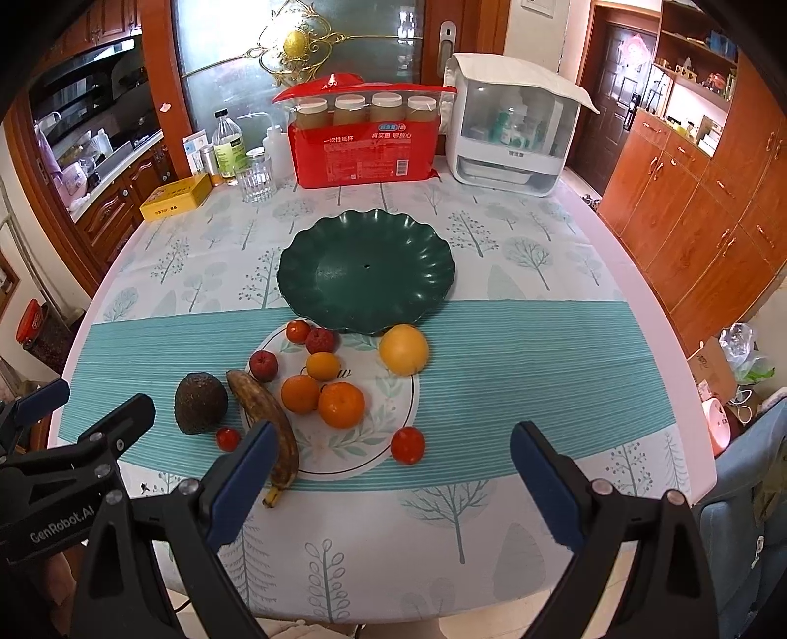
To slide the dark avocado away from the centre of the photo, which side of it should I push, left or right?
Right.

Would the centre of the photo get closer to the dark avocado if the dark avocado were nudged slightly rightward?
Yes.

